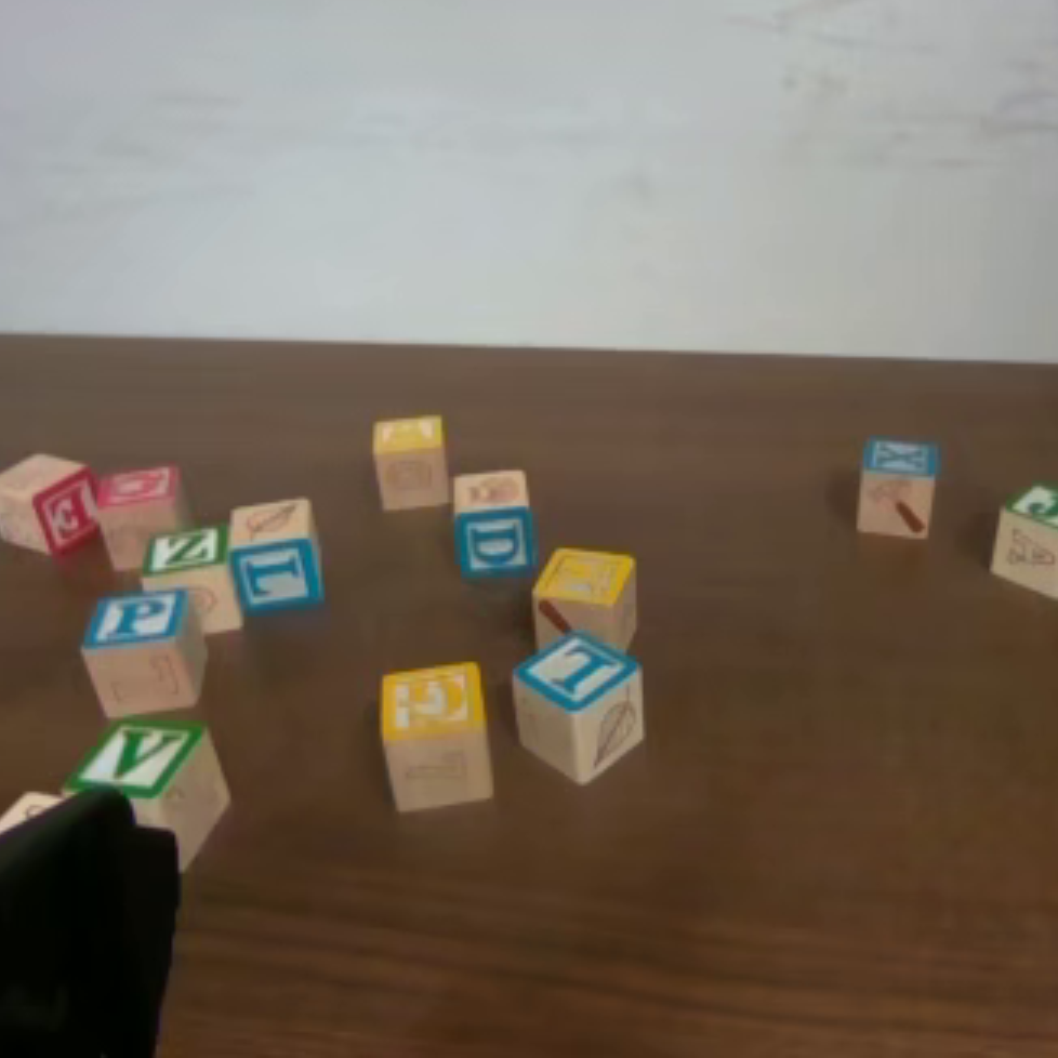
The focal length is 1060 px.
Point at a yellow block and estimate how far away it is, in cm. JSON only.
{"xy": [433, 696], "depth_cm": 33.2}
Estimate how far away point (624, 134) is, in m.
0.598
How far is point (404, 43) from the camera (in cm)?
58.6
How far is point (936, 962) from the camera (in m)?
0.283
